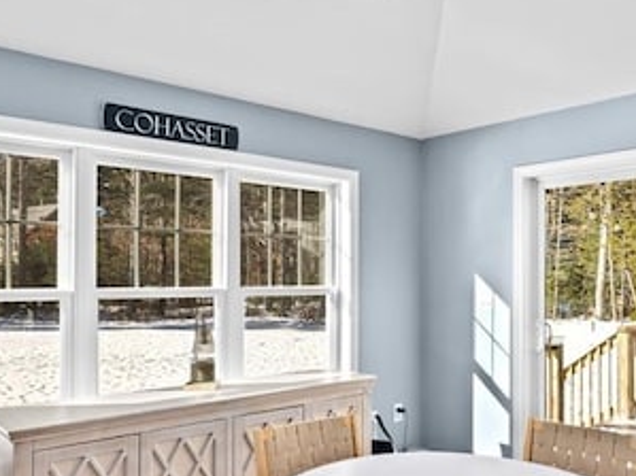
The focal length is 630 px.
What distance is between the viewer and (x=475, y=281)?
14.1ft

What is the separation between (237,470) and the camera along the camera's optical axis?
2973mm

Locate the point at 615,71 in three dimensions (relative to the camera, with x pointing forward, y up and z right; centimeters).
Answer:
(342, 91, 163)

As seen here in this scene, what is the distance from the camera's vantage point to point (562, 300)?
3.98 meters

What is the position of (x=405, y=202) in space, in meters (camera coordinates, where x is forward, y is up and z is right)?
(4.60, 0.25, 0.64)

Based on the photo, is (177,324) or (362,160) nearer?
(177,324)

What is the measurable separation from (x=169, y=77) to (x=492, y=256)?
233 centimetres

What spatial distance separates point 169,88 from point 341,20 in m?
0.98

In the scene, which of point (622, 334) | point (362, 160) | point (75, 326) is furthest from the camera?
point (362, 160)

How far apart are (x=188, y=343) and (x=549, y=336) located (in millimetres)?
2300

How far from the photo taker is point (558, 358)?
4005mm

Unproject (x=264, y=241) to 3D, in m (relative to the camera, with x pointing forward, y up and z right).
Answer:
(3.92, -0.03, -0.32)

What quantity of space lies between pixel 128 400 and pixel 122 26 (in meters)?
1.73

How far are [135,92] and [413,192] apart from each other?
85.2 inches

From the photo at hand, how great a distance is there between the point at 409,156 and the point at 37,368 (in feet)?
9.33

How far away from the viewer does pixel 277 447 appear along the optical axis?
92.5 inches

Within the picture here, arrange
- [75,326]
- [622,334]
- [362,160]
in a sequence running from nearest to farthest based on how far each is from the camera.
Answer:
1. [75,326]
2. [622,334]
3. [362,160]

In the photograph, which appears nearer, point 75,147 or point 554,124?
point 75,147

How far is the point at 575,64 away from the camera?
3.48 meters

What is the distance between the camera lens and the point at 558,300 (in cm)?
401

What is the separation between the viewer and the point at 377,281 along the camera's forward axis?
14.4 ft

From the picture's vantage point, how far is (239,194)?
376 cm
